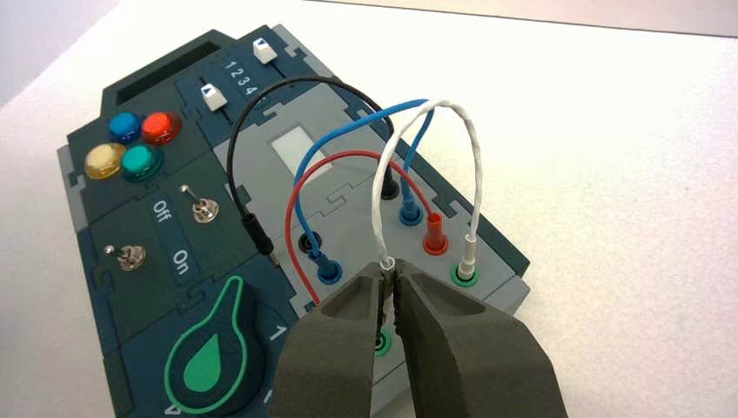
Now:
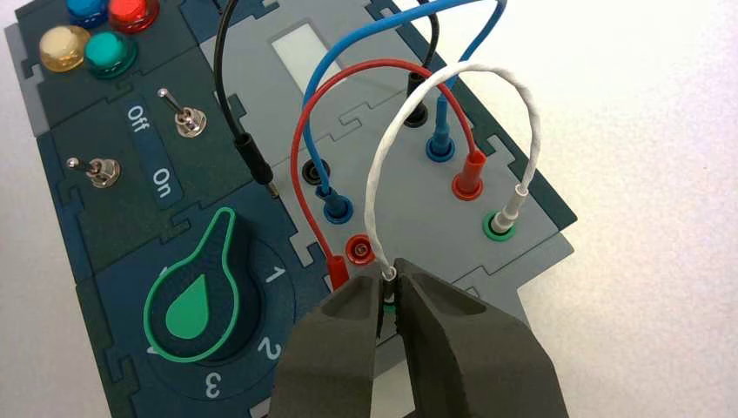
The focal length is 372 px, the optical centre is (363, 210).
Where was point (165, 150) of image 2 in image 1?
[184, 234]
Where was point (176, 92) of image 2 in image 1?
[194, 187]
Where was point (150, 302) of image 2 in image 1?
[170, 363]
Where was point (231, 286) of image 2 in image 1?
[240, 342]
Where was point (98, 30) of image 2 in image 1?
[133, 144]
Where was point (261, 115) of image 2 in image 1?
[261, 198]
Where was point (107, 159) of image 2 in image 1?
[135, 246]
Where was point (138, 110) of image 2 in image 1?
[162, 204]
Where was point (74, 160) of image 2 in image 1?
[110, 247]
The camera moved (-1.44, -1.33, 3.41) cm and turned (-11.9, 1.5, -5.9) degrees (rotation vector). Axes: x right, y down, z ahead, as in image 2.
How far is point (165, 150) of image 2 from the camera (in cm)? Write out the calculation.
Match in image 1: (184, 234)
Lens distortion: small
Without the rotation = (184, 234) rotated by (11.9, -1.5, 5.9) degrees = (172, 137)
Parallax in y = 137 - 150 = -13 px
Pixels from centre = 137 - 210 = -73 px
Depth = (focal length * move down - pixels from centre * move ahead) / parallax = (372 * (-1.33) - (-73) * 3.41) / (-13) = (-494.76 - (-248.93)) / (-13) = -245.83 / (-13) = 18.9 cm
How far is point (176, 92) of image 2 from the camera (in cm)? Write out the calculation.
Match in image 1: (194, 187)
Lens distortion: small
Without the rotation = (194, 187) rotated by (11.9, -1.5, 5.9) degrees = (182, 88)
Parallax in x = 182 - 176 = 6 px, too small to triangulate
Depth by eye ≈ 20.5 cm
